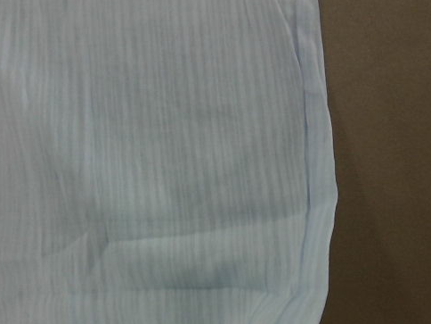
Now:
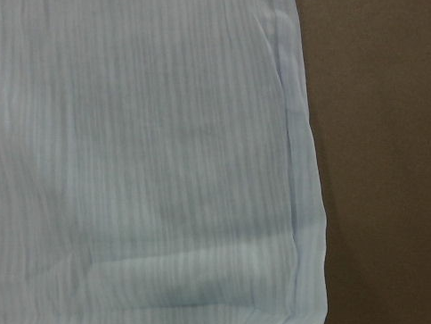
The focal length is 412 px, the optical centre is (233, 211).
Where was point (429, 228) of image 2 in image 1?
out of view
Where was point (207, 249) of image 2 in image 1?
[223, 230]
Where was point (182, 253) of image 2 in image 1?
[197, 234]
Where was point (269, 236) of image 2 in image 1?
[285, 217]
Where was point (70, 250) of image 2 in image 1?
[86, 229]
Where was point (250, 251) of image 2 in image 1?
[266, 232]
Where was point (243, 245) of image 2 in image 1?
[259, 225]
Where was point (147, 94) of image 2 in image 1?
[164, 74]
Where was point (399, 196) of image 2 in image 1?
[416, 179]
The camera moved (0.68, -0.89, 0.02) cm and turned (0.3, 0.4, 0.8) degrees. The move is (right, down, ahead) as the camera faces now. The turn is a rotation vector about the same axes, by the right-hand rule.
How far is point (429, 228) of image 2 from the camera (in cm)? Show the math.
Same point in image 1: out of view, so can't triangulate
Depth by eye ≈ 21.1 cm
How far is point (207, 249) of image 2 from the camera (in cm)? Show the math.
Same point in image 1: (223, 230)
Lens distortion: small
Corrected for the turn = (223, 230) rotated by (-0.3, -0.4, -0.8) degrees = (220, 232)
Parallax in y = 232 - 249 = -17 px
Pixels from centre = 232 - 211 = 21 px
Depth = (focal length · move down - pixels from centre · move ahead) / parallax = (412 · (-0.89) - 21 · 0.02) / (-17) = (-366.68 - 0.42) / (-17) = -367.1 / (-17) = 21.6 cm
